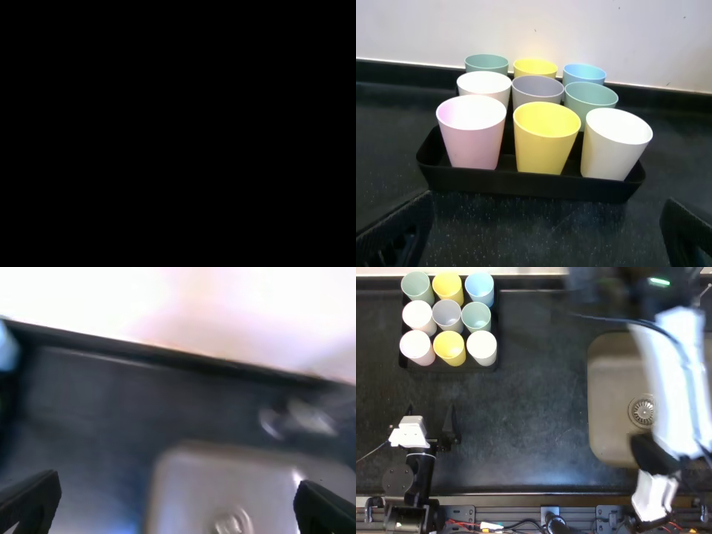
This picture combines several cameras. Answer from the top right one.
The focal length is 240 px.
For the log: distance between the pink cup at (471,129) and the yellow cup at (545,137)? It comes to 7.4 centimeters.
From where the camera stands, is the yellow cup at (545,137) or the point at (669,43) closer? Looks like the yellow cup at (545,137).
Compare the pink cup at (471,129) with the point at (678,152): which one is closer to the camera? The pink cup at (471,129) is closer to the camera.
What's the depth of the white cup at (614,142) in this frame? Around 25.0 centimeters.
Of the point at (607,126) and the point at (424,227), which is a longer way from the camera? The farther one is the point at (607,126).
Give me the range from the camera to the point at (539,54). 51.8 centimeters.
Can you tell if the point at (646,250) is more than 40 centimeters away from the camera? No
